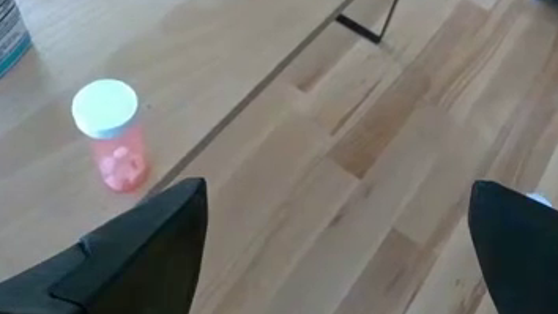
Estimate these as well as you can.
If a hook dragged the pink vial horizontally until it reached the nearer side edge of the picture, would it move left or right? left
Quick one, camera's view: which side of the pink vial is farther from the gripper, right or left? left
